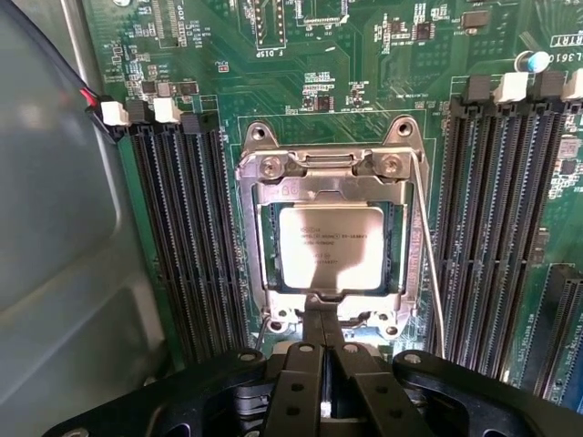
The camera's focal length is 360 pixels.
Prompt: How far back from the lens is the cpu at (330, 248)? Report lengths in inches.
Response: approximately 5.9 in

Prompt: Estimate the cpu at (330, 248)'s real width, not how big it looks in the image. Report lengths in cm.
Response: approximately 4.3 cm

